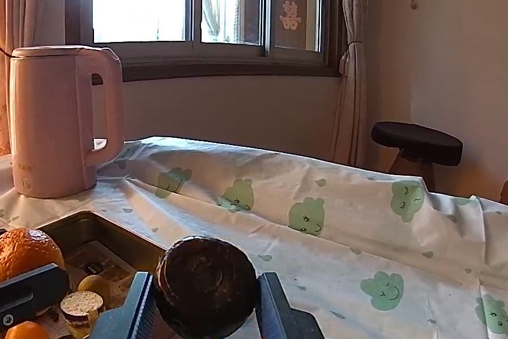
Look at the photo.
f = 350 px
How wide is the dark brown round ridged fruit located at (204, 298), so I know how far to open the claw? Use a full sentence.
Measured across, the dark brown round ridged fruit located at (204, 298) comes to 3.6 cm.
